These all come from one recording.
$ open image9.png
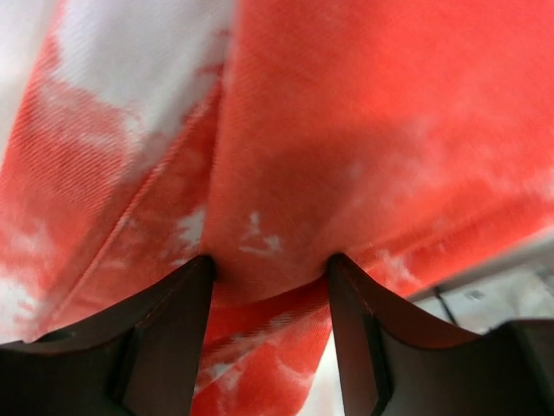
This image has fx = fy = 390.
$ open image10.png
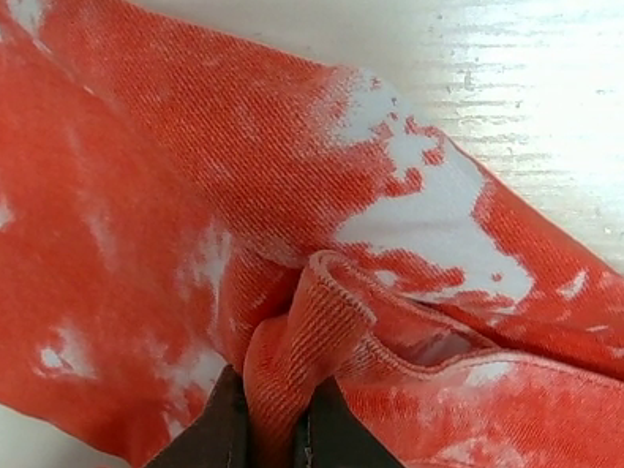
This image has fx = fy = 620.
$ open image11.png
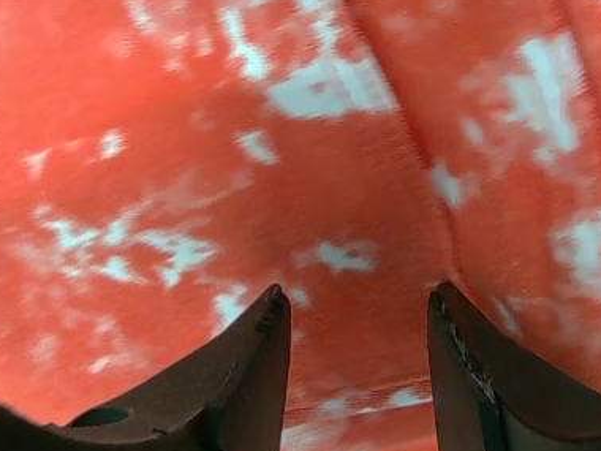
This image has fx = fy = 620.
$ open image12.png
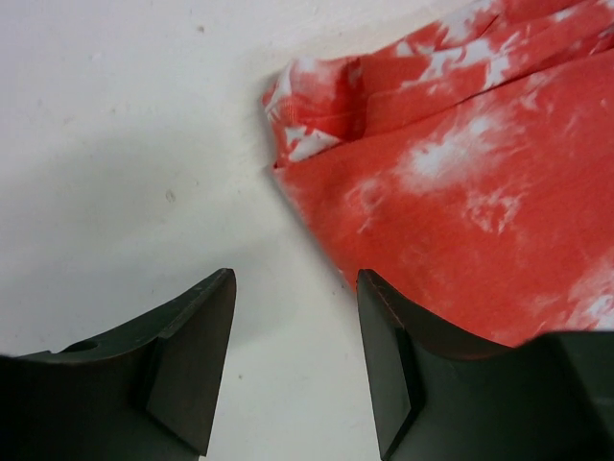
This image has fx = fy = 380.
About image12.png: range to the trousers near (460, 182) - 21.1 cm
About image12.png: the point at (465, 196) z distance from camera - 21.3 cm
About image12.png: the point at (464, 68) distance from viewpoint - 19.8 cm
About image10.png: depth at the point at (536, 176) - 19.9 cm
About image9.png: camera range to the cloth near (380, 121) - 10.8 cm
